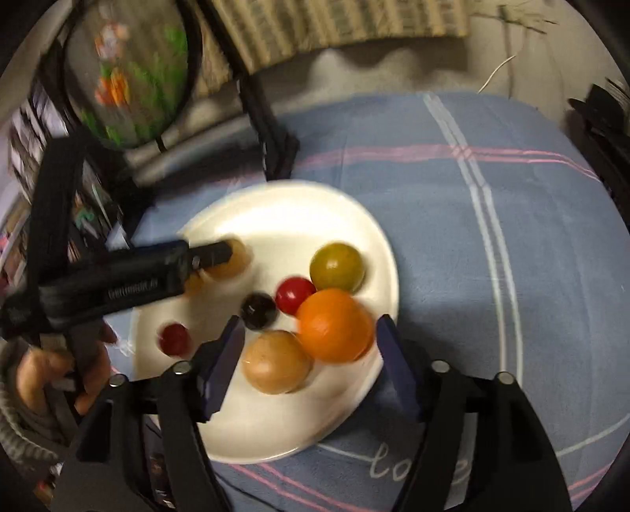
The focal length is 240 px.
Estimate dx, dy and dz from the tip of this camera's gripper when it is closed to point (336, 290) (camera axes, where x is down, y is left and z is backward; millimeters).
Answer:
(-16, -13, -15)

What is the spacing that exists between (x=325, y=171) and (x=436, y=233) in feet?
0.494

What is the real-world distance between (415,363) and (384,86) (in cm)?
92.7

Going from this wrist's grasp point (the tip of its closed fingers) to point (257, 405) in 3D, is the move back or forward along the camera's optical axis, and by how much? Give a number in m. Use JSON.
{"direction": "forward", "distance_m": 0.021}

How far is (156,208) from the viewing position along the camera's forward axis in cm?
41.2

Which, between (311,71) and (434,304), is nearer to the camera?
(434,304)

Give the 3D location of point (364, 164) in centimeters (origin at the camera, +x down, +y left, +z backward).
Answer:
(-10.4, -5.8, -25.4)

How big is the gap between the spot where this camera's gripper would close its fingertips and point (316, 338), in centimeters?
0.9

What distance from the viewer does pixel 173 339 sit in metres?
0.180

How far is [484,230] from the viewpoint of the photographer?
159 mm

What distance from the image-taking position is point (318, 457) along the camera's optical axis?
120mm

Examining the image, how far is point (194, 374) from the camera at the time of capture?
67 millimetres

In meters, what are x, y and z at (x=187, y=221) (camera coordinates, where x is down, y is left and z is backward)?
(-0.054, 0.188, -0.328)

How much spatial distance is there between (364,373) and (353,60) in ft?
2.987

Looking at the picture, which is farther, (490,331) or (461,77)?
(461,77)

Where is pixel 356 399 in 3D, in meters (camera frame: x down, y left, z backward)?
(0.075, -0.023, -0.111)

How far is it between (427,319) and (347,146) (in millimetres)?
233

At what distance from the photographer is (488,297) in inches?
5.30

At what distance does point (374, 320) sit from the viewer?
0.145 metres

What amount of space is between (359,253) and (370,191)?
0.303ft

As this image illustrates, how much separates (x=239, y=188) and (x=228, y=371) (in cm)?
30.1

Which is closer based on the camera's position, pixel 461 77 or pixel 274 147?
pixel 274 147

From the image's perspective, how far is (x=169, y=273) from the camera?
11.0cm

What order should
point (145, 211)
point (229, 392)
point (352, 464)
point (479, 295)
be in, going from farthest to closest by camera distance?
point (145, 211) > point (229, 392) > point (479, 295) > point (352, 464)

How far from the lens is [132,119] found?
0.243 metres

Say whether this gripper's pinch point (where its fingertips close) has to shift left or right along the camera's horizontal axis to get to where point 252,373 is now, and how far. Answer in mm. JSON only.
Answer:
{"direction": "left", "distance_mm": 39}

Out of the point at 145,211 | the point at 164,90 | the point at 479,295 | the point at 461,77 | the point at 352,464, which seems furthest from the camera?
the point at 461,77
